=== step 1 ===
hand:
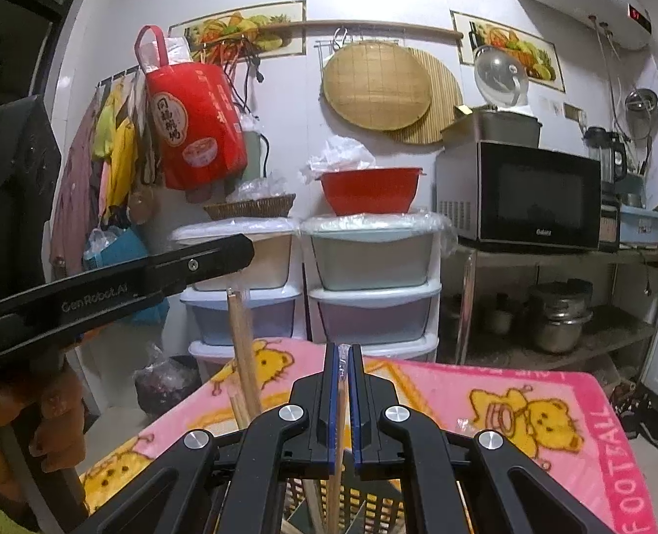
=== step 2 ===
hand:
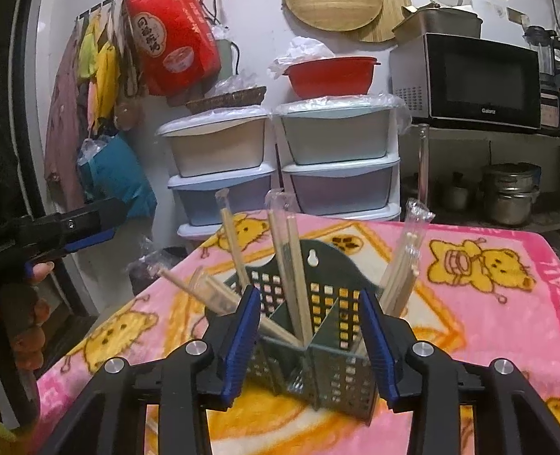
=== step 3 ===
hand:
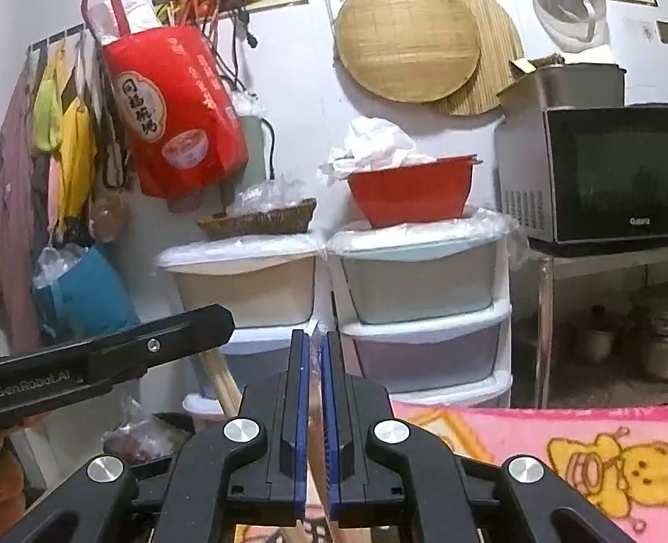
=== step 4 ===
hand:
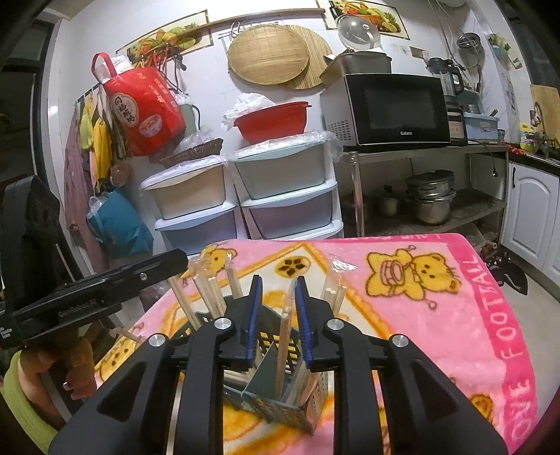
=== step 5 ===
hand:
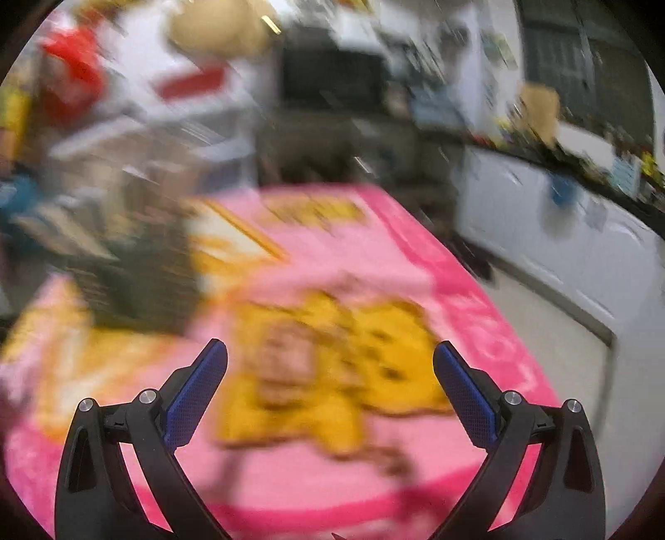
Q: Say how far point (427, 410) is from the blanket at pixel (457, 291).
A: The distance separating point (427, 410) and the blanket at pixel (457, 291) is roughly 16.7 cm.
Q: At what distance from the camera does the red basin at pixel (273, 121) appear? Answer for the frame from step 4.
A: The red basin at pixel (273, 121) lies at roughly 64.7 cm from the camera.
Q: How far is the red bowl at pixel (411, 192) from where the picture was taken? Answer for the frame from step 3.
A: Along the camera's viewing axis, the red bowl at pixel (411, 192) is 80.2 cm out.
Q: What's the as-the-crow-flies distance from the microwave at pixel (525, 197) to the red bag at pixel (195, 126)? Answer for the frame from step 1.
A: The Euclidean distance from the microwave at pixel (525, 197) to the red bag at pixel (195, 126) measures 90.5 cm.
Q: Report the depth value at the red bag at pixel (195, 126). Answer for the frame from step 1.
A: Along the camera's viewing axis, the red bag at pixel (195, 126) is 73.1 cm out.
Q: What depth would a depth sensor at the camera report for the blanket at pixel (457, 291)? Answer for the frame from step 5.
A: The depth at the blanket at pixel (457, 291) is 28.7 cm.
